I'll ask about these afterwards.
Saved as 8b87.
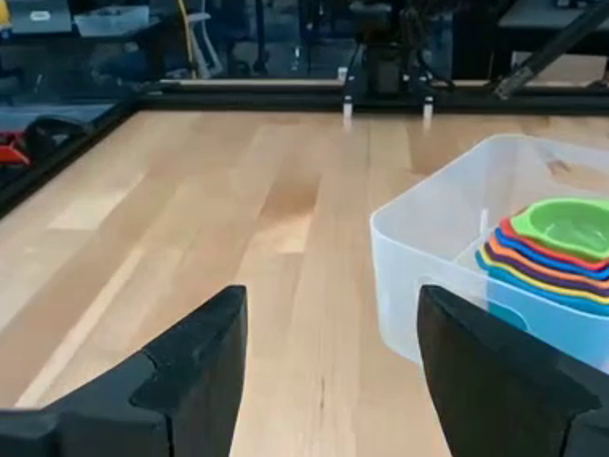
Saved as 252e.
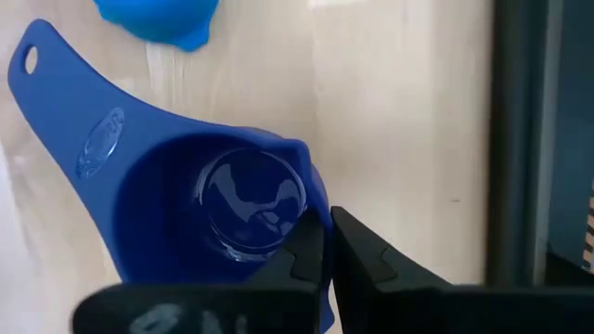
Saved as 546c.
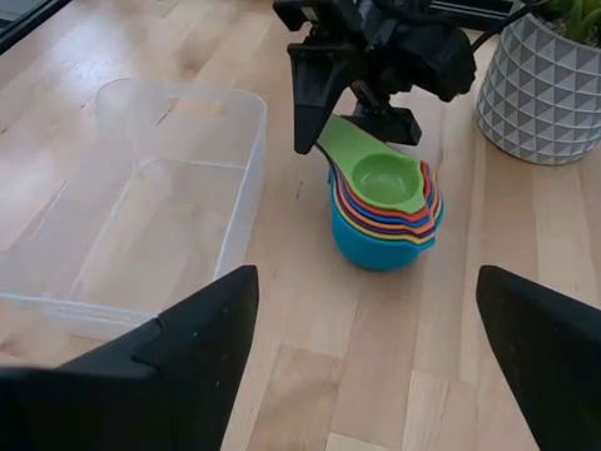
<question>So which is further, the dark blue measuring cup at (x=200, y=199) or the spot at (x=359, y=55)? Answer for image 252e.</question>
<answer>spot at (x=359, y=55)</answer>
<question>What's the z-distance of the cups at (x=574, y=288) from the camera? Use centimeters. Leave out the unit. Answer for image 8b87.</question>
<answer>27.1</answer>
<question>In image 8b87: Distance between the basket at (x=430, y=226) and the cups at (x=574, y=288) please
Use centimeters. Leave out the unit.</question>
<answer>10.9</answer>
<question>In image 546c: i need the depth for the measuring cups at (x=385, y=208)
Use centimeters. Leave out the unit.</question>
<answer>28.2</answer>
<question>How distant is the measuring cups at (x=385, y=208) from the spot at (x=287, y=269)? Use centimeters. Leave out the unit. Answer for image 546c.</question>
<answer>9.6</answer>
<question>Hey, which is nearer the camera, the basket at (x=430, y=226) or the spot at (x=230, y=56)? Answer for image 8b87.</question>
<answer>basket at (x=430, y=226)</answer>
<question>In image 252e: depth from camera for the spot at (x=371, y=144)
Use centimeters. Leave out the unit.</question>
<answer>16.9</answer>
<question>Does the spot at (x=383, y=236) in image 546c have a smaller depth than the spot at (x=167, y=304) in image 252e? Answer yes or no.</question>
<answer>no</answer>
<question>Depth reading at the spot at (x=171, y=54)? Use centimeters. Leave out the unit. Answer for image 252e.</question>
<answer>16.1</answer>
